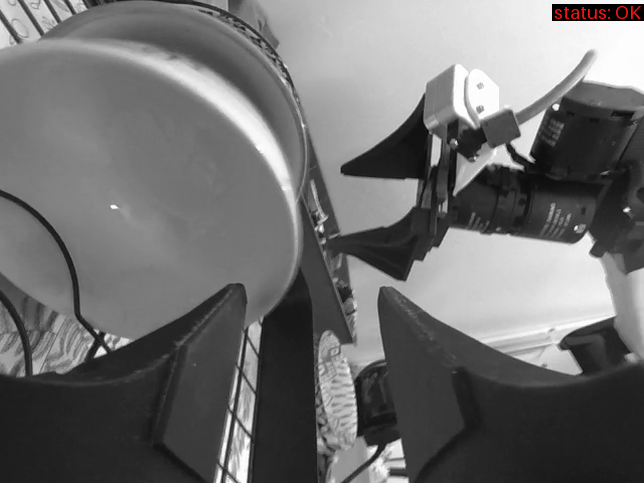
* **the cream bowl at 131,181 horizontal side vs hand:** Left.
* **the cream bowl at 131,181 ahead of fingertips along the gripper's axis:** 1.8cm.
